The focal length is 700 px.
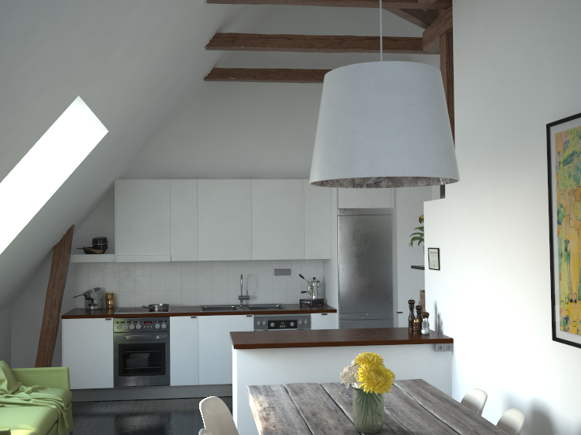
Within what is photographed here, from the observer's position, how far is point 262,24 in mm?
8385

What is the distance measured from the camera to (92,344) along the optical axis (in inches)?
287

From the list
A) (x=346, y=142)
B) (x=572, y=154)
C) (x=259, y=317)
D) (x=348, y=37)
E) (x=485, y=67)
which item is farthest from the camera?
(x=259, y=317)

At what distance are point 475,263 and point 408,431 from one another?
6.37 feet

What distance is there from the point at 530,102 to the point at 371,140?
5.20 feet

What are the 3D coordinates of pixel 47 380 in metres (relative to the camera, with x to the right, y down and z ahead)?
(-2.09, 1.40, 5.97)

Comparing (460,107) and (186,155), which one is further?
(186,155)

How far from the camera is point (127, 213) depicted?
7657 mm

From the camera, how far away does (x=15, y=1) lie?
106 inches

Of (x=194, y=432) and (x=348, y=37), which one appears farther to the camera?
(x=348, y=37)

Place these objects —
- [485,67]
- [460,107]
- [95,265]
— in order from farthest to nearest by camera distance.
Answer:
[95,265] > [460,107] > [485,67]

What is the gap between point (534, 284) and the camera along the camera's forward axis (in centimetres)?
408

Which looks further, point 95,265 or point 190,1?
point 95,265

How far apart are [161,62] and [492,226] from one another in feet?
9.26

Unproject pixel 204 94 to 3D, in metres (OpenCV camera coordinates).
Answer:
(-1.02, -1.46, 8.27)

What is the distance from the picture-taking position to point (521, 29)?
423 cm

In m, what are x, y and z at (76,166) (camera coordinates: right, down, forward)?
(-1.74, -0.42, 5.65)

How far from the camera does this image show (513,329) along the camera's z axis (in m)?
4.36

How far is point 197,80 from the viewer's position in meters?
7.61

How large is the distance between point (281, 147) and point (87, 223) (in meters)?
2.43

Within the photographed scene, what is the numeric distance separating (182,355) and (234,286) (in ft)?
3.80

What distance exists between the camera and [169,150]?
8.19 m

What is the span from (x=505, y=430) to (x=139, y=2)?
3.07m
